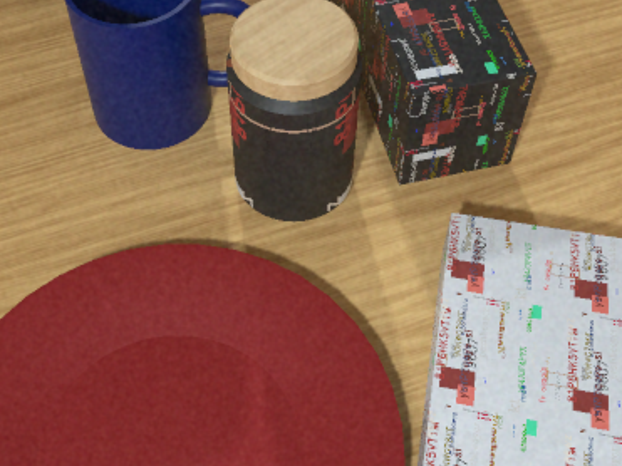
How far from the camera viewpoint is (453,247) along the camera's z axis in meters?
0.492

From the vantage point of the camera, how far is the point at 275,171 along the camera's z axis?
50.4 centimetres

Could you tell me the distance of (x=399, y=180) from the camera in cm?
55.9

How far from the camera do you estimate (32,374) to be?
480mm

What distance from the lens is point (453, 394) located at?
0.447 meters

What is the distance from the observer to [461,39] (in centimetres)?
52.2

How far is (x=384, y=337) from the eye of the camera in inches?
19.99
